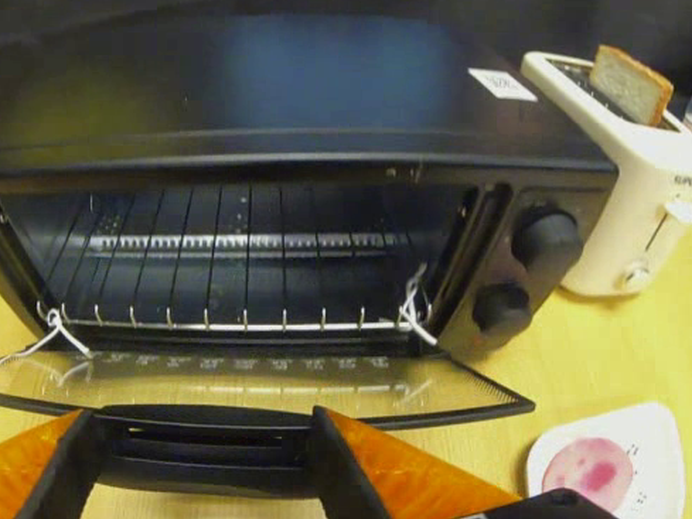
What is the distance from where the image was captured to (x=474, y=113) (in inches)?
7.89

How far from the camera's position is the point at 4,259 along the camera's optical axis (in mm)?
195

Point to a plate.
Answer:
[655,454]

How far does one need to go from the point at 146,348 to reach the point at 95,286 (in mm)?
63

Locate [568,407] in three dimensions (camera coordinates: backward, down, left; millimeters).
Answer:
(-300, 128, -179)

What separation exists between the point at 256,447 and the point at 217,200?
21.9 centimetres

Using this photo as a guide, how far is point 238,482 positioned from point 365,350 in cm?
15.3

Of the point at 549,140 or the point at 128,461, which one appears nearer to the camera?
the point at 128,461

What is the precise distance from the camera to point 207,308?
27.2cm

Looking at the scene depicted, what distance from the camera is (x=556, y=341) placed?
352 millimetres

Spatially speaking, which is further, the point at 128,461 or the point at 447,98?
the point at 447,98

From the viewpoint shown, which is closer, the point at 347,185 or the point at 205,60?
the point at 347,185

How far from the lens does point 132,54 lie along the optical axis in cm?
23.3

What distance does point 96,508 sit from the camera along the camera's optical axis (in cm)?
19.6

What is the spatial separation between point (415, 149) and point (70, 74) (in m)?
0.20

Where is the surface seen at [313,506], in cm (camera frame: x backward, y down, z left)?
(-22.6, 16.3, 0.7)

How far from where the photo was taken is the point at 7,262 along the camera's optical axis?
0.20 metres

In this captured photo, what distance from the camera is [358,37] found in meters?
0.27
